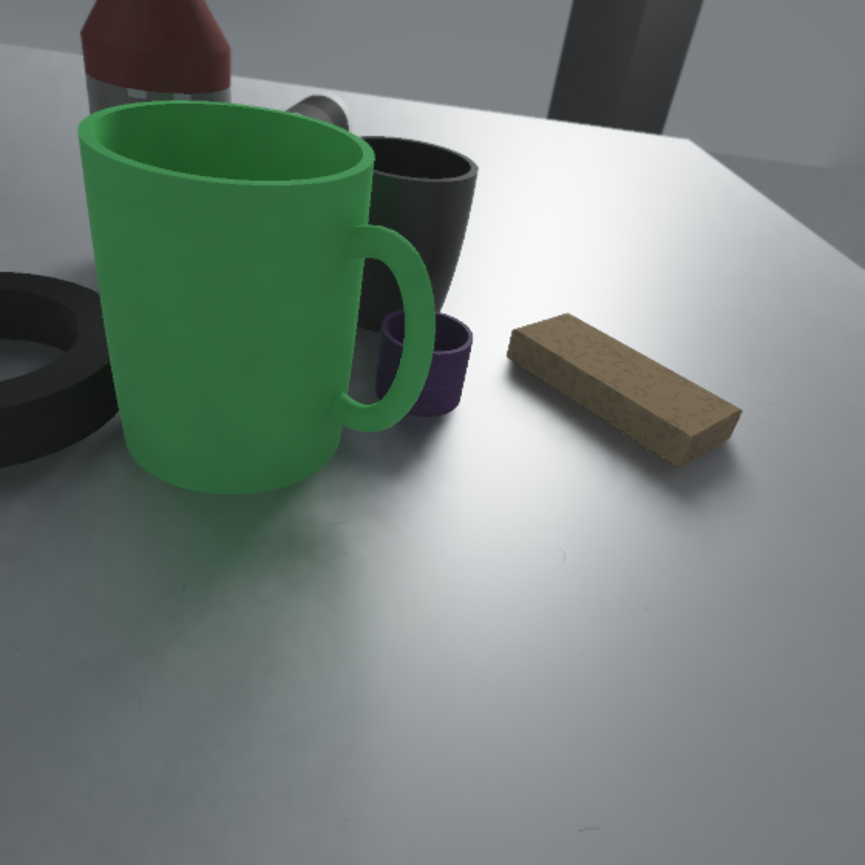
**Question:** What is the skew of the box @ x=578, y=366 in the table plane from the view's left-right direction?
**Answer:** around 49°

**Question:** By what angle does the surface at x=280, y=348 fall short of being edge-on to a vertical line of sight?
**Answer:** around 1°

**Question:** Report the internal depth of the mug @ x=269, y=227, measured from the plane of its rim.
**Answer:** around 0.106 m

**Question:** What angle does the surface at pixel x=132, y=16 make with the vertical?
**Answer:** around 32°

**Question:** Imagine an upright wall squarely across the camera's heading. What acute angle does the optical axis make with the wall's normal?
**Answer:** around 35°

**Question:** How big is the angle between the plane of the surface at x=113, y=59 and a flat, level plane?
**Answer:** around 90°

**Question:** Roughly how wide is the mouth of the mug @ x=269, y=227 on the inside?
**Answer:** around 0.081 m

